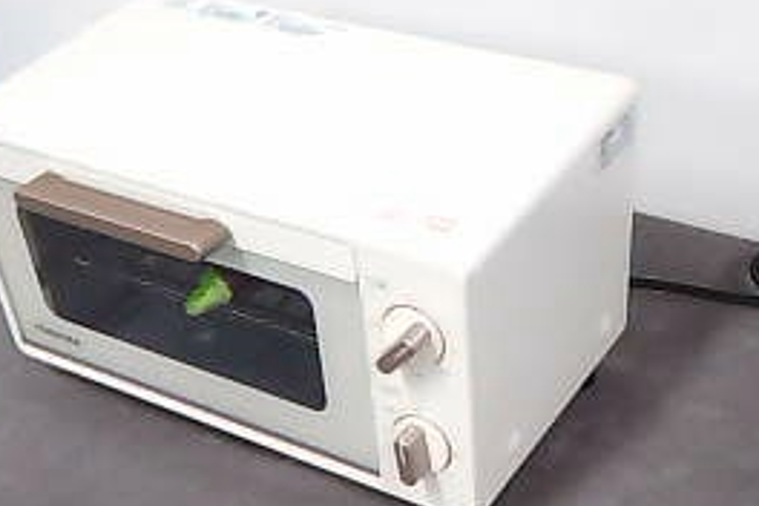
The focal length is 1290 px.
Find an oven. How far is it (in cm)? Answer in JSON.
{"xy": [271, 231], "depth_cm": 66.9}
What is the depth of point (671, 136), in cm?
92.5
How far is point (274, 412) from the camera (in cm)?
77.2
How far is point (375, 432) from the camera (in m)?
0.724
